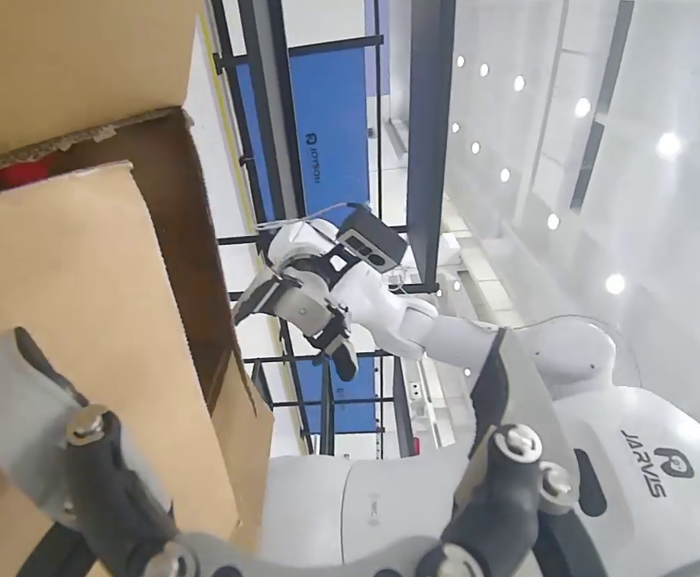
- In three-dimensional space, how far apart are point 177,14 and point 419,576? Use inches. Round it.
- Roughly 10 in in a straight line.
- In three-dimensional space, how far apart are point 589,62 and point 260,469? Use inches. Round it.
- Roughly 203 in in a straight line.
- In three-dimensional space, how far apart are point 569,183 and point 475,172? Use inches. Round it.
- Roughly 56 in in a straight line.
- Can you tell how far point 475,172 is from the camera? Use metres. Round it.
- The camera is 5.78 m from point 475,172.
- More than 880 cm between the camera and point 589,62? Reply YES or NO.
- NO.
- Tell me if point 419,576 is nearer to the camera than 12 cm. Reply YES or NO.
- YES.
